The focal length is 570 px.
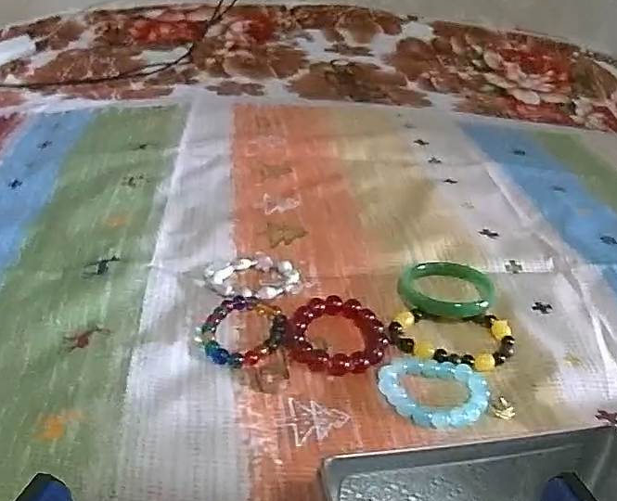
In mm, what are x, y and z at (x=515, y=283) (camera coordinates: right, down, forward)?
(168, 24, 444)

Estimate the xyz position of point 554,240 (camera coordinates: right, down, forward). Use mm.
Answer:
(236, -14, 516)

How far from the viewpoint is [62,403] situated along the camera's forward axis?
0.295 meters

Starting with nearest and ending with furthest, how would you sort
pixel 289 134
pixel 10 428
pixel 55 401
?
pixel 10 428 < pixel 55 401 < pixel 289 134

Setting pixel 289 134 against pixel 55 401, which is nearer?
pixel 55 401

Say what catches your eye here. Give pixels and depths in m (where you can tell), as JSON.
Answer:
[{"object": "green bangle", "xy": [446, 288]}, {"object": "red bead bracelet", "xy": [340, 335]}, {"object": "striped bedspread", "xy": [18, 359], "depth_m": 0.324}]

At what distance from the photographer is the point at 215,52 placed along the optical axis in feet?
3.083

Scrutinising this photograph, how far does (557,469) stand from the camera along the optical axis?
0.752 feet

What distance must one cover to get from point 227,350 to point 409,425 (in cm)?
12.3

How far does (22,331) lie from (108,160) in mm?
289

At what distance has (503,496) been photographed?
23.3 cm

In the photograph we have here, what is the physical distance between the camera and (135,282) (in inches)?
15.98

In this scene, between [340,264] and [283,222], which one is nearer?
[340,264]

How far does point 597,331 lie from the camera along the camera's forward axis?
15.70 inches

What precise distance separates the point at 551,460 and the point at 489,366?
135 mm

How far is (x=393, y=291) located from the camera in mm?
426

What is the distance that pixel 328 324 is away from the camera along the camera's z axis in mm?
388

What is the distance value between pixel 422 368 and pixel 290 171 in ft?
0.991
